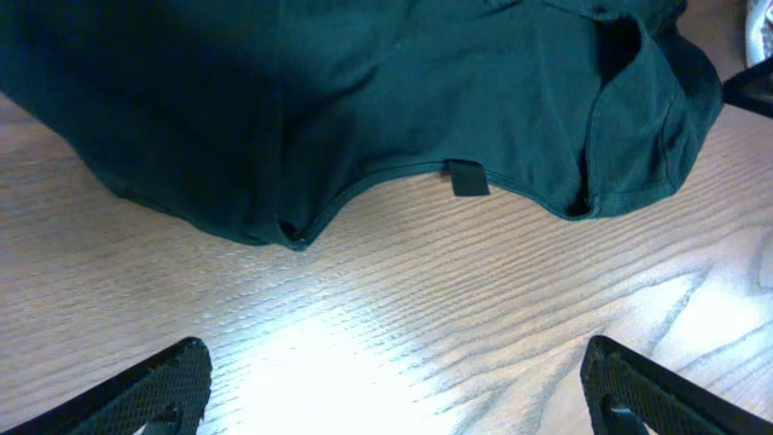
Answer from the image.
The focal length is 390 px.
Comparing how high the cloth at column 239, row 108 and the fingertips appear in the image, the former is higher.
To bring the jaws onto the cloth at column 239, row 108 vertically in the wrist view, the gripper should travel 3.8 centimeters up.
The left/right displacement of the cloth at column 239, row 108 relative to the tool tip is 7.0 centimeters to the left.
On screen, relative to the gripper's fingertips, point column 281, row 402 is lower.
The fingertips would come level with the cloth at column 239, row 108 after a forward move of 11.7 centimeters.
